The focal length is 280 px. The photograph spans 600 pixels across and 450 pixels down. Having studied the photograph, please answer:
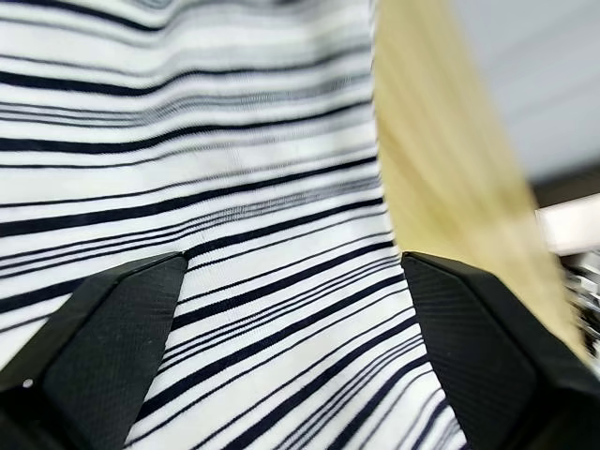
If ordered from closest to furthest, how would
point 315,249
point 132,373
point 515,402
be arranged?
point 515,402 < point 132,373 < point 315,249

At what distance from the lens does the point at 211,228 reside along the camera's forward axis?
111mm

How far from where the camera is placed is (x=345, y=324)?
0.139m

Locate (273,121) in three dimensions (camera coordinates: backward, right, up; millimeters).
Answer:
(-139, -12, 58)

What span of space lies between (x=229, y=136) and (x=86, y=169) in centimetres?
5.3

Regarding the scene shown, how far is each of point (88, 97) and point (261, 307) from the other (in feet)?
0.309

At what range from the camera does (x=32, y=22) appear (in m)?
0.085

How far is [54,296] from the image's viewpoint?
0.079 meters

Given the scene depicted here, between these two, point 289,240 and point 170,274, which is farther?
point 289,240

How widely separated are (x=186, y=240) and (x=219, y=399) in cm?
5.5

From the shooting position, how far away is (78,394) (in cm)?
5.8

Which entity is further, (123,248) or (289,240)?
(289,240)

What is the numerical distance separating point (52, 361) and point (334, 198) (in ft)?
0.436

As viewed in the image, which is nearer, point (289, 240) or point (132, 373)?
point (132, 373)

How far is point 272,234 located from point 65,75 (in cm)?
8.9

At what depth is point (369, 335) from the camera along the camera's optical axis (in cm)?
14.8

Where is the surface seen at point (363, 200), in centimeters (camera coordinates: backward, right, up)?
(-17.6, 4.0, 2.5)

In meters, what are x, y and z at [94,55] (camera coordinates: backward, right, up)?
(-0.097, -0.070, 0.064)

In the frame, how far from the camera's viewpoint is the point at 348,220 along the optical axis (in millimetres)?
163

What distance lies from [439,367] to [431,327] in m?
0.011

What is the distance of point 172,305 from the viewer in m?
0.096

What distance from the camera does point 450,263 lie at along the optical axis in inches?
3.07

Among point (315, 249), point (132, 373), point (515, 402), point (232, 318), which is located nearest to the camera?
point (515, 402)
